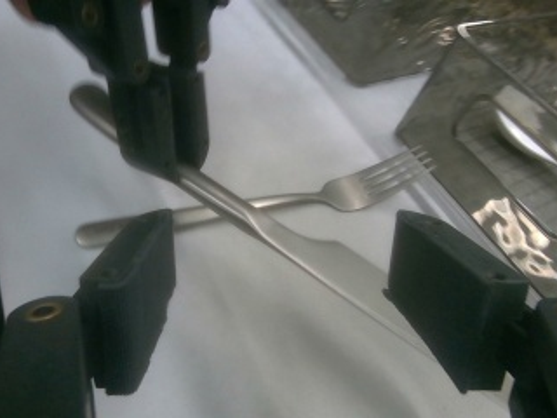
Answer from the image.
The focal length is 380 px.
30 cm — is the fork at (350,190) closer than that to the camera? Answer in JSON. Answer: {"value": true}
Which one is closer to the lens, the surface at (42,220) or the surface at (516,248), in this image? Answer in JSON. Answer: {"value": "surface at (42,220)"}
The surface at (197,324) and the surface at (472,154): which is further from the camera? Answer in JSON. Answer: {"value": "surface at (472,154)"}
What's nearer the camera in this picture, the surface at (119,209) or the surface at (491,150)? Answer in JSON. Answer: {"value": "surface at (119,209)"}
